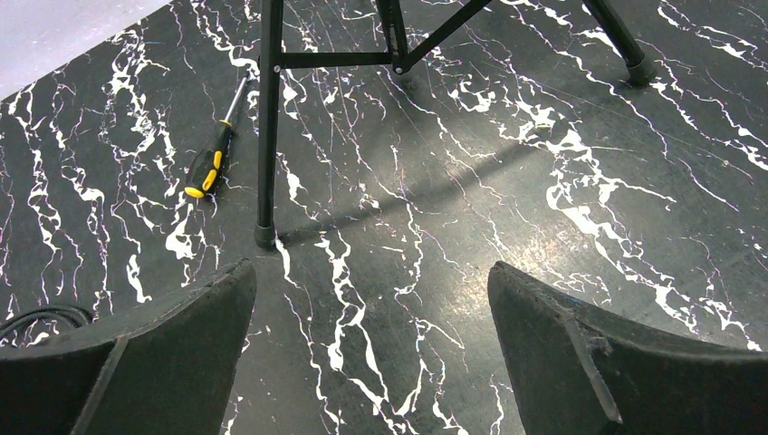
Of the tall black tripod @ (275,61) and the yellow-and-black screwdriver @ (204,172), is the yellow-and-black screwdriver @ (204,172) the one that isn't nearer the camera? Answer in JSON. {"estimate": "yes"}
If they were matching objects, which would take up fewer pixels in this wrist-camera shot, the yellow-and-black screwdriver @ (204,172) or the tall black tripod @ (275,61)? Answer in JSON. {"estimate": "the yellow-and-black screwdriver"}
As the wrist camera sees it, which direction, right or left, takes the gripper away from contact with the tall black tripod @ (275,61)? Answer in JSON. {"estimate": "right"}
